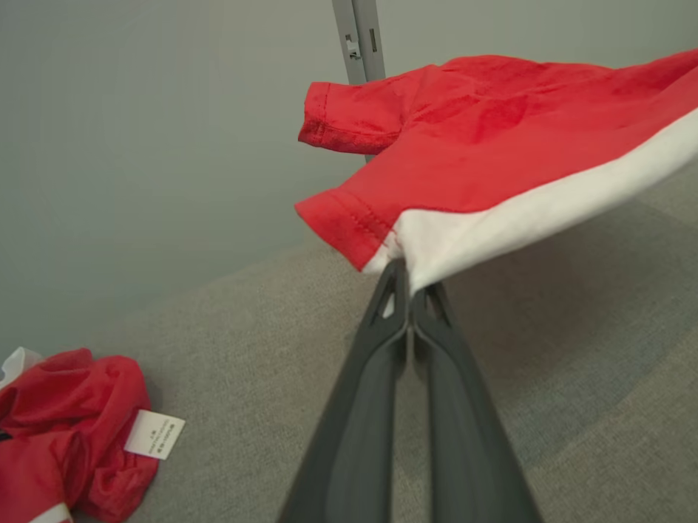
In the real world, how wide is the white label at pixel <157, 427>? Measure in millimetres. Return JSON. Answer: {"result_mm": 27}
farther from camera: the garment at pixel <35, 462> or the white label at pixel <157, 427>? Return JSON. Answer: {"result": "white label"}
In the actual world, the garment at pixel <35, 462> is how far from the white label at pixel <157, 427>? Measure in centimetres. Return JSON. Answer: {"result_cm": 5.7}
